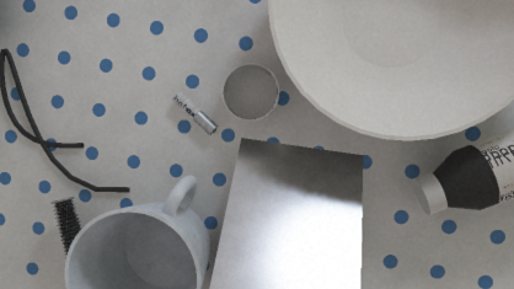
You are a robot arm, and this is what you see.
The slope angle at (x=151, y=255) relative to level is 0 degrees.
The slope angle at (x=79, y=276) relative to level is 86 degrees.
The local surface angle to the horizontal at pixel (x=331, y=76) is 36 degrees.
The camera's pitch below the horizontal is 87 degrees.
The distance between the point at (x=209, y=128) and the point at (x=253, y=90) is 4.8 centimetres.
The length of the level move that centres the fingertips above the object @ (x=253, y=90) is 9.7 centimetres.
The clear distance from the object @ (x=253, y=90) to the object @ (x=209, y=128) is 1.6 centimetres.
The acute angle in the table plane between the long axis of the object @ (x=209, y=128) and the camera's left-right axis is 43 degrees.
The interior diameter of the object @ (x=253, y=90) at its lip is 4.4 centimetres.
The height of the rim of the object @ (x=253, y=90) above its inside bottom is 1.5 centimetres.
